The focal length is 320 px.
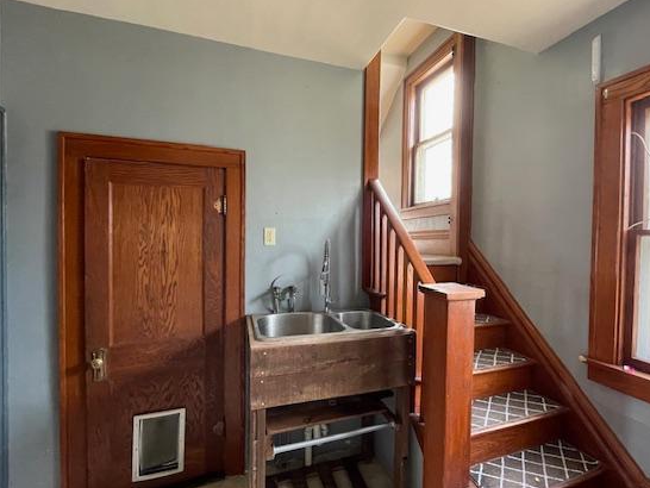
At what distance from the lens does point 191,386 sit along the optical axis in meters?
1.83

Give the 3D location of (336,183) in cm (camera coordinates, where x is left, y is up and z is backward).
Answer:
(-8, 40, -212)

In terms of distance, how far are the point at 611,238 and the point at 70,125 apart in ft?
9.00

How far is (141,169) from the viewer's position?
173 centimetres

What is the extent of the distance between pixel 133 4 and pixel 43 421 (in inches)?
84.3

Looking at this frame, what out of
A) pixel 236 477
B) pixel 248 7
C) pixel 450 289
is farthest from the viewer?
pixel 236 477

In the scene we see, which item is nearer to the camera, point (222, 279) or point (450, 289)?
point (450, 289)

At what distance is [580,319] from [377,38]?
192cm

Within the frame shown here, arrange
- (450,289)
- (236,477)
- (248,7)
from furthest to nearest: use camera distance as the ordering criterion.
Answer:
(236,477) → (248,7) → (450,289)

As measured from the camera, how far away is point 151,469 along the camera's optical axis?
178cm

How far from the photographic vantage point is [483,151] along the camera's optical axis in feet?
7.68

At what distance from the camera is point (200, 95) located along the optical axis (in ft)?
6.04

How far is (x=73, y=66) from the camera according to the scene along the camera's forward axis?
1.64 m

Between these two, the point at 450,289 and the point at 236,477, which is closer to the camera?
the point at 450,289

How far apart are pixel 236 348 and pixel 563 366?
1860mm

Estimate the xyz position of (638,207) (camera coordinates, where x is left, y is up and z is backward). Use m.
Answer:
(-1.47, 0.17, -1.45)

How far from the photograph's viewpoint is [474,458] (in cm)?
150

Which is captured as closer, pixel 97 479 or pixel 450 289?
pixel 450 289

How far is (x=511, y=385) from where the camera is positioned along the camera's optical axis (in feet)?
6.02

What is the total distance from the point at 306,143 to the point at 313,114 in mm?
194

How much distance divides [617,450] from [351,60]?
8.31 ft

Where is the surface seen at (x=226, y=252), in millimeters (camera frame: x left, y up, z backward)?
(579, -52, -1878)

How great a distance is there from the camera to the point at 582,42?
1.64m
